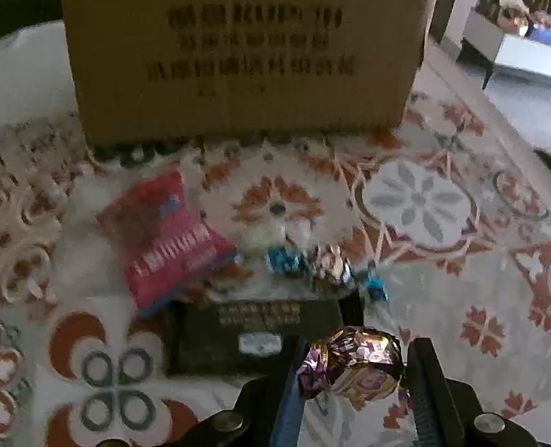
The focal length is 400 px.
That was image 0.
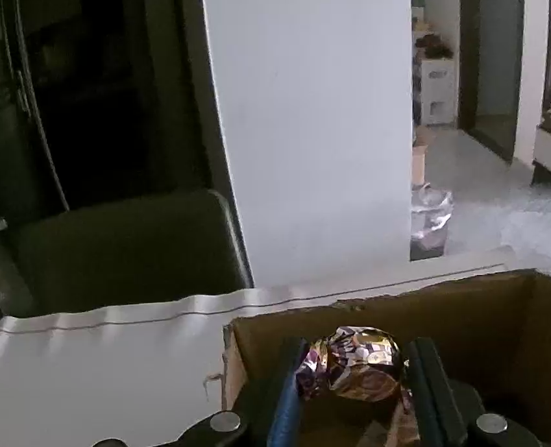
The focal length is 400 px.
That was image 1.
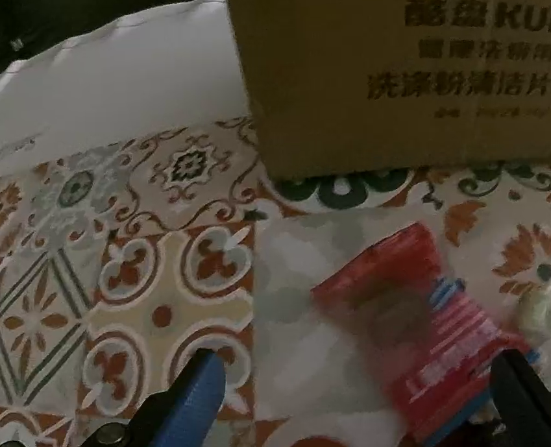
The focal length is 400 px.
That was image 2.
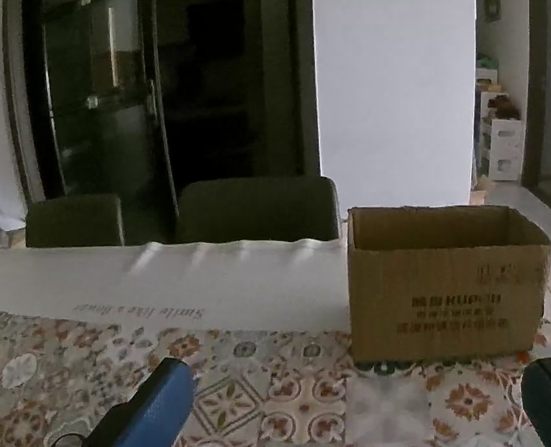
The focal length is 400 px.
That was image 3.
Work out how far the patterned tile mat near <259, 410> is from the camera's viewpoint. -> About 40.8 cm.
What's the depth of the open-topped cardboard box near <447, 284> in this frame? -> About 38.9 cm.
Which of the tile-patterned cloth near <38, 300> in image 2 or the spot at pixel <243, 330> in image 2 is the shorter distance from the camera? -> The spot at pixel <243, 330> in image 2.
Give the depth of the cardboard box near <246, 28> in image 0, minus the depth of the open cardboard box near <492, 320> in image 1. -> -4.7 cm.
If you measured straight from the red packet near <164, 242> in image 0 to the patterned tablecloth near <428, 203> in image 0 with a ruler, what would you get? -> About 16.2 cm.
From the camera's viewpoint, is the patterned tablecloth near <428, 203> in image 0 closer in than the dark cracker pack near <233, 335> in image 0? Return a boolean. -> False
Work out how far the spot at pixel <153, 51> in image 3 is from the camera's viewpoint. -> About 157.0 cm.
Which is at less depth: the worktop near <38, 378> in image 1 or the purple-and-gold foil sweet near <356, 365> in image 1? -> The purple-and-gold foil sweet.
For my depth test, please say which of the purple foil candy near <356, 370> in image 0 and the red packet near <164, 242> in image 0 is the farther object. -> The red packet.
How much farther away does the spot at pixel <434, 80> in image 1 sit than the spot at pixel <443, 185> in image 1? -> About 76.4 cm.
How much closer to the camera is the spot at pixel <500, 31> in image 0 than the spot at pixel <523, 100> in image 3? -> 127.9 cm.
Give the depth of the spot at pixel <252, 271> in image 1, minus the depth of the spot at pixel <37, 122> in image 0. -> 114.5 cm.
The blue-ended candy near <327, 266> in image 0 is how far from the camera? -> About 18.8 cm.
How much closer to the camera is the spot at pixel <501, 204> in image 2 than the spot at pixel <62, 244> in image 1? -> 39.3 cm.
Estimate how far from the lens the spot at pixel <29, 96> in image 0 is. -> About 33.6 cm.
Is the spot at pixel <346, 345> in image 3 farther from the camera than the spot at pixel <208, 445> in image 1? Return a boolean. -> True
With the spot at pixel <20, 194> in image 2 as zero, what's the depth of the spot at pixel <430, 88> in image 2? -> About -11.8 cm.
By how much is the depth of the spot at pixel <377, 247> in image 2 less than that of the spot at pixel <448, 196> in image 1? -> 140.3 cm.
